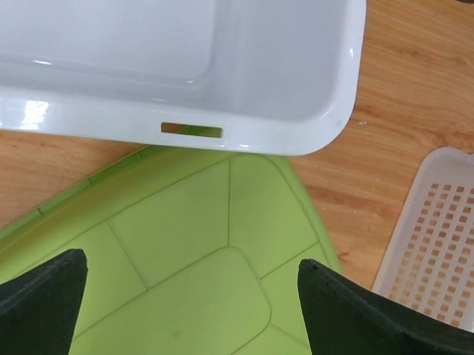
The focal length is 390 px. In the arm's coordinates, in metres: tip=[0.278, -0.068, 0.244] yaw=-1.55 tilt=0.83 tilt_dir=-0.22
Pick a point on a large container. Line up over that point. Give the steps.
Large container: at (102, 56)
Going straight down, the gripper lands at: (142, 225)
Offset right in the image ≈ -0.030 m
Offset up in the image ≈ 0.145 m
Image right, in the arm's axes = (cos(yaw), sin(yaw)) = (cos(-1.55), sin(-1.55)) = (0.021, -1.000)
Image up, in the arm's axes = (-sin(yaw), cos(yaw)) = (1.000, 0.021)
Move = offset right × image right + offset up × image up = -0.030 × (0.021, -1.000) + 0.145 × (1.000, 0.021) = (0.144, 0.033) m
Target = tip + move = (0.278, -0.068) + (0.144, 0.033) = (0.422, -0.035) m
Length of the move = √(0.144² + 0.033²) = 0.148 m
Lined up to begin with (within 0.02 m)? 0.148 ≥ 0.02, so no
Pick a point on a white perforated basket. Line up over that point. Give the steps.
White perforated basket: at (442, 263)
Going straight down, the gripper lands at: (142, 225)
Offset right in the image ≈ 0.324 m
Offset up in the image ≈ -0.043 m
Image right, in the arm's axes = (cos(yaw), sin(yaw)) = (cos(-1.55), sin(-1.55)) = (0.021, -1.000)
Image up, in the arm's axes = (-sin(yaw), cos(yaw)) = (1.000, 0.021)
Move = offset right × image right + offset up × image up = 0.324 × (0.021, -1.000) + (-0.043) × (1.000, 0.021) = (-0.036, -0.325) m
Target = tip + move = (0.278, -0.068) + (-0.036, -0.325) = (0.242, -0.393) m
Length of the move = √((-0.036)² + (-0.325)²) = 0.327 m
Lined up to begin with (within 0.02 m)? 0.327 ≥ 0.02, so no
